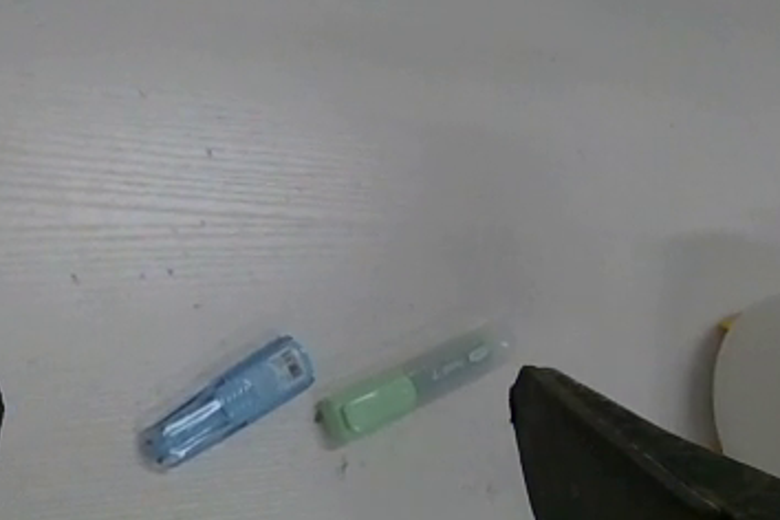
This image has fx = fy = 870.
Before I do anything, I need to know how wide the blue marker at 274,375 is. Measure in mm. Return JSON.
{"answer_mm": 23}
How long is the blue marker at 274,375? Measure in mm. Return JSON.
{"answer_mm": 84}
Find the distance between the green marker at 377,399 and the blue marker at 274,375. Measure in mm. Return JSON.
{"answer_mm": 55}
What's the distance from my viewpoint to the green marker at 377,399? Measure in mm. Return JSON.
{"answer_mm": 411}
